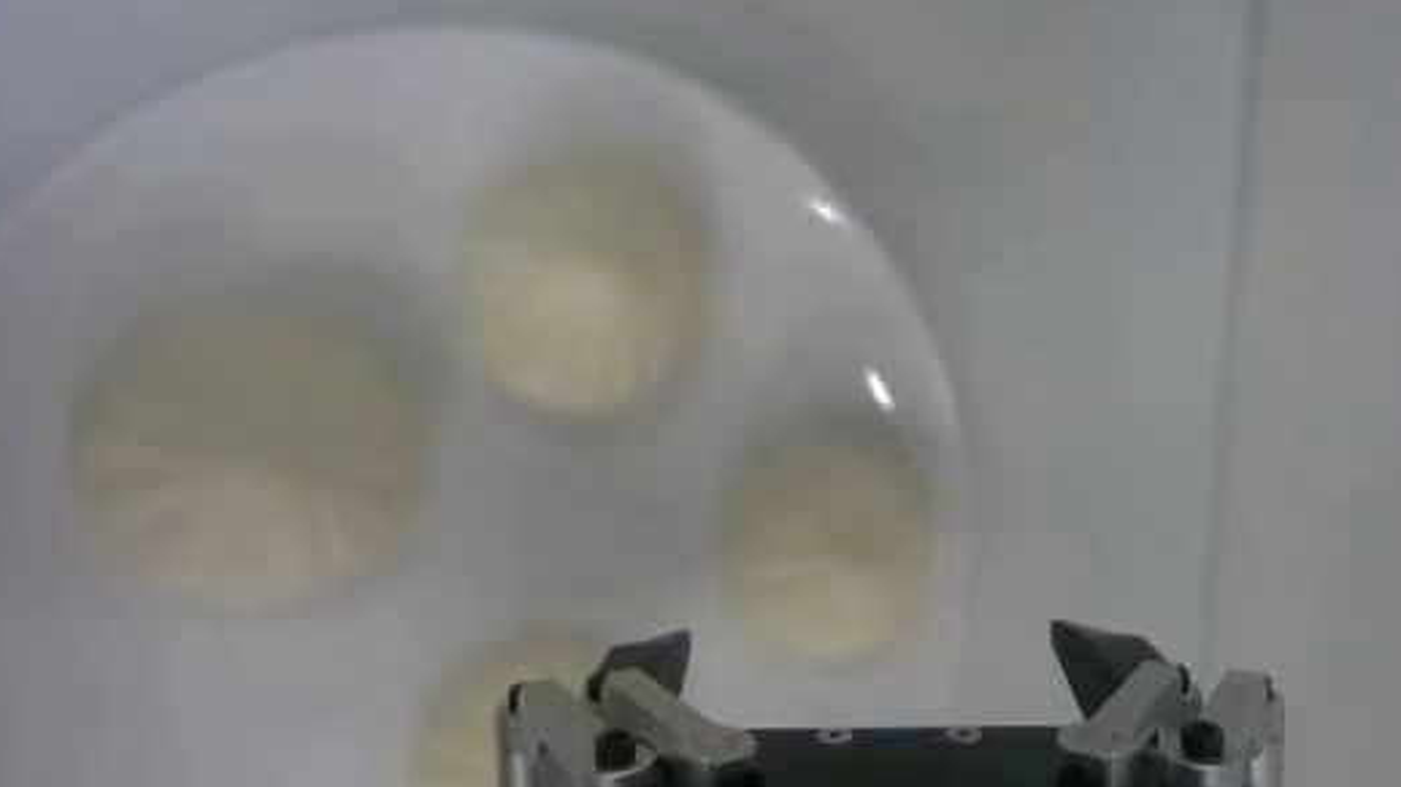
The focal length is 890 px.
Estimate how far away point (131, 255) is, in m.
0.228
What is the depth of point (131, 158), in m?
0.223
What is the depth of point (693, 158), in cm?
30.4
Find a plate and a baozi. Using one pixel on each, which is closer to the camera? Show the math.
Plate: pixel (371, 114), depth ≈ 25.4 cm
Baozi: pixel (828, 547), depth ≈ 34.1 cm
Compare the depths: 25.4 < 34.1
Answer: plate
